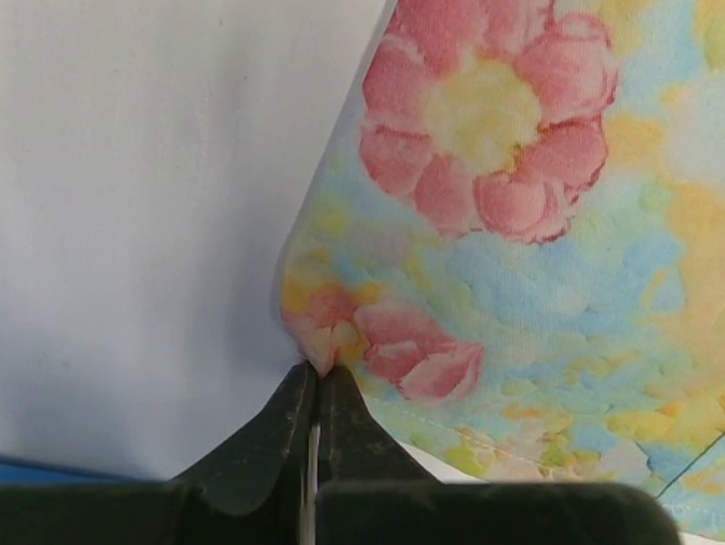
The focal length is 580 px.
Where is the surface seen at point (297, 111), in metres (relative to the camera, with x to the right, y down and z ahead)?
(-0.012, -0.029, 0.107)

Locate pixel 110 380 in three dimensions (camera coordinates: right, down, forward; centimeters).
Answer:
(-6.7, 2.8, 14.9)

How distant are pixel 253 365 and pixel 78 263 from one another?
47 mm

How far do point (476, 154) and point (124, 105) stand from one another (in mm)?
66

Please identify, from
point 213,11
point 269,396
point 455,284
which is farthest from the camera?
point 269,396

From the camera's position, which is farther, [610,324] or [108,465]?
[108,465]

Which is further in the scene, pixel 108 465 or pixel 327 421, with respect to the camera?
pixel 108 465

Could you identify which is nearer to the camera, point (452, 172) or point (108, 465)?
point (452, 172)

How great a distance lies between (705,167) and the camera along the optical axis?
0.353ft

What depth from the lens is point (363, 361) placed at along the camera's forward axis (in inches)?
5.37

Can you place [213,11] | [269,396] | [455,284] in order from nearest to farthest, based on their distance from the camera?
[213,11] < [455,284] < [269,396]

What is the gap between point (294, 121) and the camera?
0.355ft

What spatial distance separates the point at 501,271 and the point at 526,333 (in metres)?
0.017

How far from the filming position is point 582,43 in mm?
98

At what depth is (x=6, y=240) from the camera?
4.96 inches

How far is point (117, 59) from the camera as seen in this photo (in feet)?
0.339

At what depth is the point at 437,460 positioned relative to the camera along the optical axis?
151mm

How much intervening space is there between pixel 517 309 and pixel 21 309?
4.61 inches

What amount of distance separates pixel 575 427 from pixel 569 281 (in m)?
0.044

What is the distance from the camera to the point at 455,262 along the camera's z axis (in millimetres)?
120

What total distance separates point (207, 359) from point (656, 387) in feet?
0.354

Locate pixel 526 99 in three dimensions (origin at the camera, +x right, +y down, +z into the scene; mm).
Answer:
(29, -30, 104)

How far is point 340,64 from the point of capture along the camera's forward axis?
10.2cm
